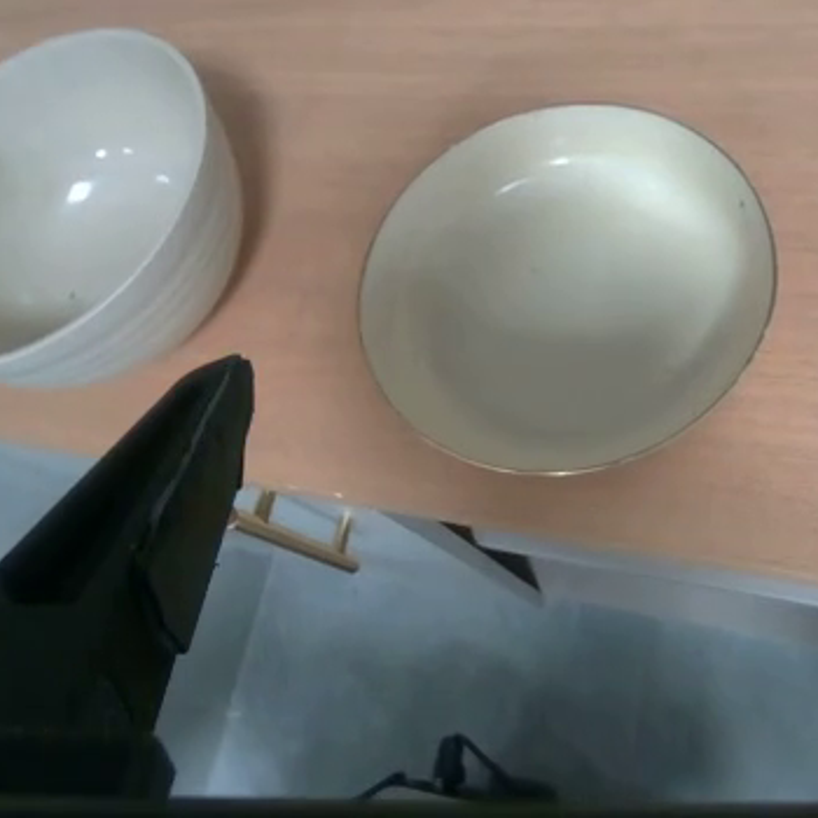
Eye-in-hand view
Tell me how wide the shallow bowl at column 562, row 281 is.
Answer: It's about 16.1 centimetres across.
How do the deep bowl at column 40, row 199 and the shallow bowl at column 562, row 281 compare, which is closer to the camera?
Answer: The shallow bowl is in front.
